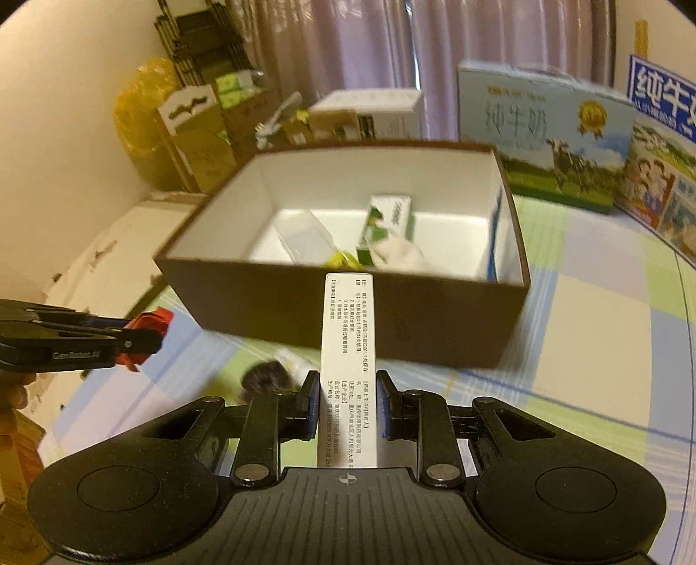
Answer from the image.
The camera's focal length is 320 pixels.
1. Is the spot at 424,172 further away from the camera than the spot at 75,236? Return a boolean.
false
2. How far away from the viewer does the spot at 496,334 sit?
~24.3 cm
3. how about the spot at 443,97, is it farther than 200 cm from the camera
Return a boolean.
false
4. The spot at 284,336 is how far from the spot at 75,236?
~155.9 cm
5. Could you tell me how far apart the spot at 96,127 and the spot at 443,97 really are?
~162.5 cm
